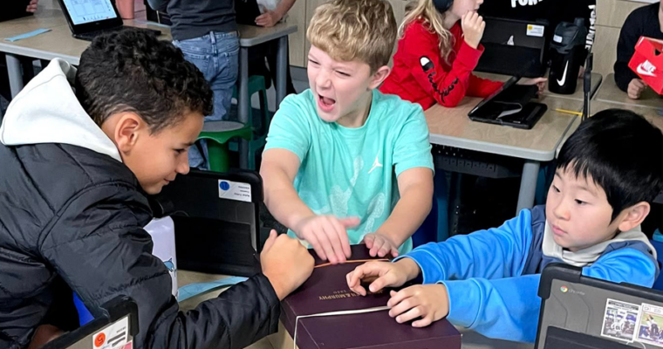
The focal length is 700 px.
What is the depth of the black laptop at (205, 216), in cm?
136.2
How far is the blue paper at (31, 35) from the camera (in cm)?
336.5
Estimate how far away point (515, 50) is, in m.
2.56
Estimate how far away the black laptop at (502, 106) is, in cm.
236.9
